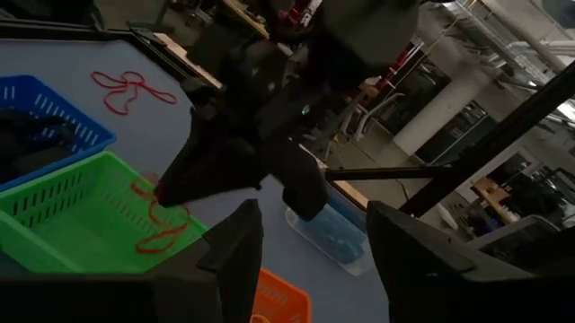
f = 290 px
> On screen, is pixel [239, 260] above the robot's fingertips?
Nope
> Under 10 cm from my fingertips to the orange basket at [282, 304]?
Nope
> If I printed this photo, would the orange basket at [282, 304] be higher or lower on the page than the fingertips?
Lower
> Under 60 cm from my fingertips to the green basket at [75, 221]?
Yep
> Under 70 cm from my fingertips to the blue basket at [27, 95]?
Yep
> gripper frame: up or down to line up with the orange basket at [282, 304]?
Down
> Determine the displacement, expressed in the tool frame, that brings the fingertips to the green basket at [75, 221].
Left by 21.9 cm, down by 9.2 cm, forward by 14.7 cm
